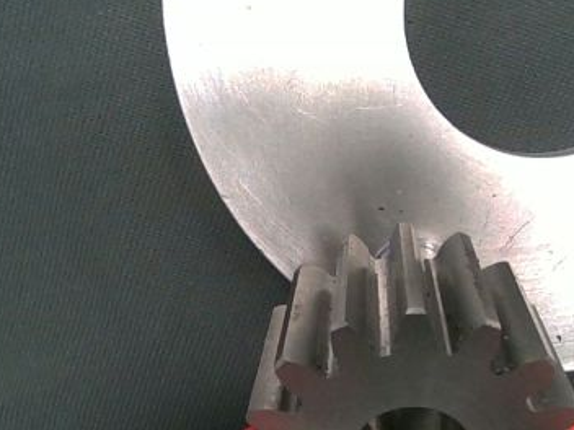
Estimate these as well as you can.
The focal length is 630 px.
- how much behind the surface at column 573, row 421 is the plate at pixel column 310, row 113
- 49 millimeters
- Compute the norm of the vector from the surface at column 470, row 57 to the plate at pixel column 310, row 113.
- 31 millimeters
- distance camera the surface at column 494, row 344
- 68 millimeters
